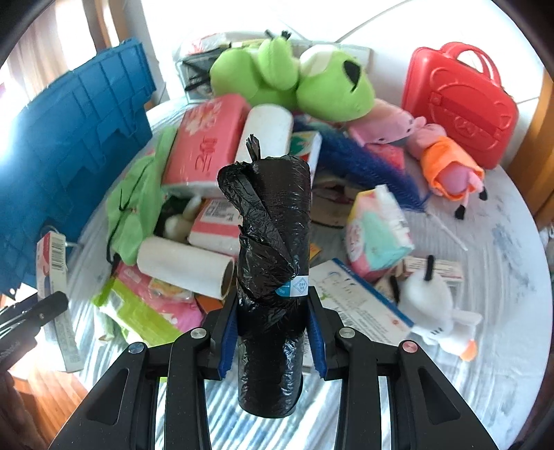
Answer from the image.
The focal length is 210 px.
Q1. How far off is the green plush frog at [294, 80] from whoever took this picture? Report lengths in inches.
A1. About 7 inches

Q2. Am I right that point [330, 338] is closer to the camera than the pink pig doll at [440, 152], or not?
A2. Yes

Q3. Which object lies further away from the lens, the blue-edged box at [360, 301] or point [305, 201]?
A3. The blue-edged box at [360, 301]

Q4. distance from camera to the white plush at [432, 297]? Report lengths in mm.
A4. About 161 millimetres

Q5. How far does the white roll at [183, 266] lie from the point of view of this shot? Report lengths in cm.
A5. About 20 centimetres

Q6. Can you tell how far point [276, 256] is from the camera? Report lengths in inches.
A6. About 4 inches

